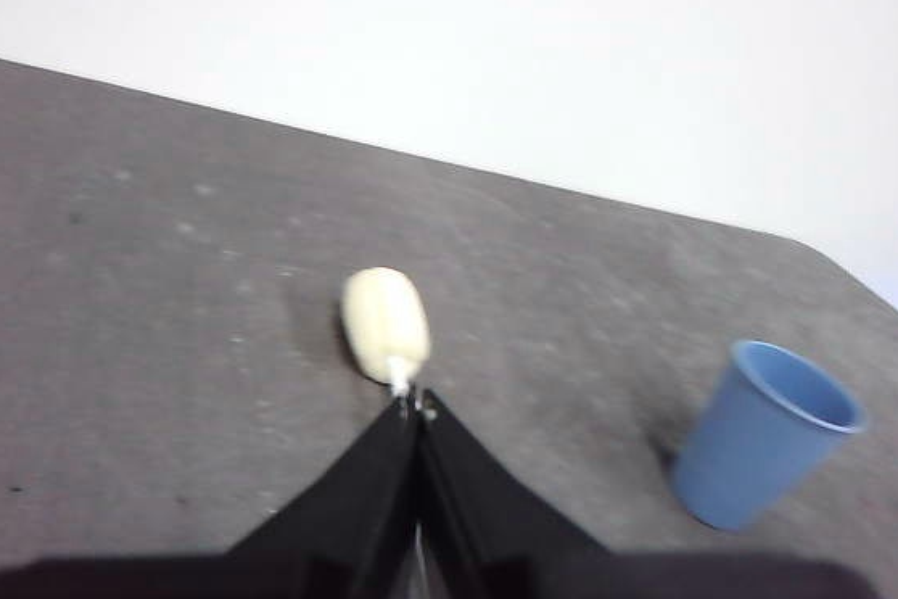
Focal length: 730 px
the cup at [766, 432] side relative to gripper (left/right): right
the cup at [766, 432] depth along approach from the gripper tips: 27.7cm
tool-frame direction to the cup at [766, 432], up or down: down
